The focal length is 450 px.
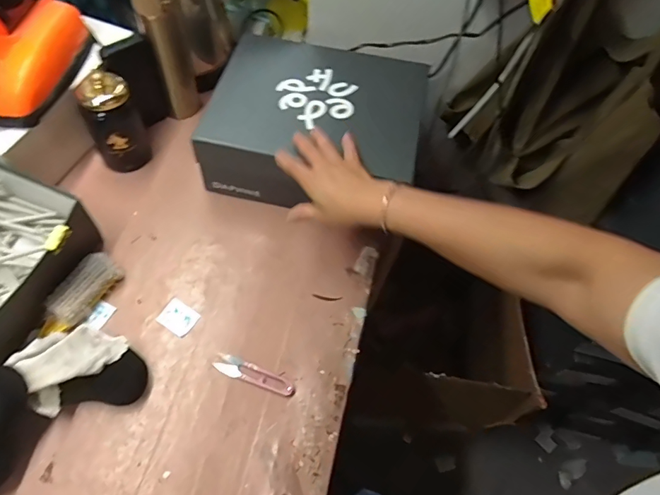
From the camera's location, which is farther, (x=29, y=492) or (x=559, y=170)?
(x=559, y=170)

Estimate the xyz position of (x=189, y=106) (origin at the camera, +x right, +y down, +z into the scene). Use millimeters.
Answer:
(-247, -247, 768)

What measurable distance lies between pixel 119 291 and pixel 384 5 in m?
0.59

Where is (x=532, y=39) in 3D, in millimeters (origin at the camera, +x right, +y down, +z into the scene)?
(265, -276, 628)

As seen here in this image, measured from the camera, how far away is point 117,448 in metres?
0.50

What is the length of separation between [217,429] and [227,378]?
0.06 m

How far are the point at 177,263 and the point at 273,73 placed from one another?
12.29 inches

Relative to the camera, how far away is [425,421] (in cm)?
101.2

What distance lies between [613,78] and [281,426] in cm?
67.9

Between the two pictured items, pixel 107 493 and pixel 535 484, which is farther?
pixel 535 484

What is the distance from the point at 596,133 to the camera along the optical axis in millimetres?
693

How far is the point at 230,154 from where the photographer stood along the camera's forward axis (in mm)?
606

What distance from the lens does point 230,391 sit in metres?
0.54

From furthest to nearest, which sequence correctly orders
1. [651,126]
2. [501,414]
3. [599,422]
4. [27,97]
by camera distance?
[599,422] → [501,414] → [651,126] → [27,97]

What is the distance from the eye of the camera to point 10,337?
510mm

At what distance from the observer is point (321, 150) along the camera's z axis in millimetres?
567

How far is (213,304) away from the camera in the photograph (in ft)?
1.97

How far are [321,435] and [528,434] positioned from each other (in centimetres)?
96.3

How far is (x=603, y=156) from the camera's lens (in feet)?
2.30

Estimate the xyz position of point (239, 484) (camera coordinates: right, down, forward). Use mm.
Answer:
(-101, 260, 493)

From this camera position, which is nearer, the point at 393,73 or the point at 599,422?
the point at 393,73

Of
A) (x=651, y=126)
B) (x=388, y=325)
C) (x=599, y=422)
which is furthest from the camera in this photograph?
(x=388, y=325)

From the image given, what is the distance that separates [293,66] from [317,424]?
499 millimetres
